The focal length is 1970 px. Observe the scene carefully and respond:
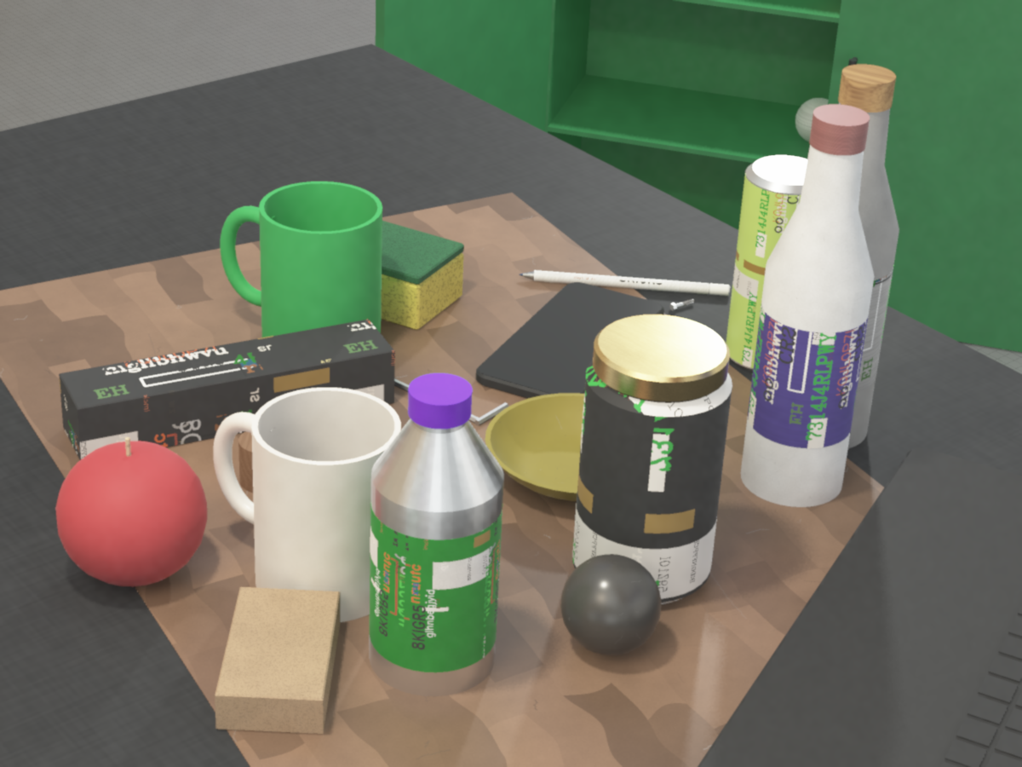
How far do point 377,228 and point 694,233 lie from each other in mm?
319

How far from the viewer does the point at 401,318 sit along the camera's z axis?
51.38 inches

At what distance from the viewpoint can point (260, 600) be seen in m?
1.00

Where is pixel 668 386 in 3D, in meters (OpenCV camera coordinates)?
(0.078, 0.001, 0.981)

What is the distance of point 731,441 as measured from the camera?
1.20m

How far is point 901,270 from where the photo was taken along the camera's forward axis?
2.85 m

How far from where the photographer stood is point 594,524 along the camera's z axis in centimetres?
103.6

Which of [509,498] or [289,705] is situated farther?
[509,498]

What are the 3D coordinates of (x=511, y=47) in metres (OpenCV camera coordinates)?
(0.001, -0.470, 2.759)

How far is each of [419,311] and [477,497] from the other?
15.10 inches

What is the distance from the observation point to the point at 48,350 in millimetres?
1261

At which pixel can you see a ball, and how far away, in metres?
(611, 604), 0.983 metres

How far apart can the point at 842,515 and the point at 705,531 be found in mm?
132

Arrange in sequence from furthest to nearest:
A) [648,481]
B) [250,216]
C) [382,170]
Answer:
[382,170] → [250,216] → [648,481]

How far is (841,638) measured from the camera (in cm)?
101.6

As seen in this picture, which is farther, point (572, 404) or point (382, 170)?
point (382, 170)

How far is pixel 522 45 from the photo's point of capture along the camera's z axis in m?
2.78

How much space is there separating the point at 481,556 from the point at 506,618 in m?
0.10

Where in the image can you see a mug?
[308,496]
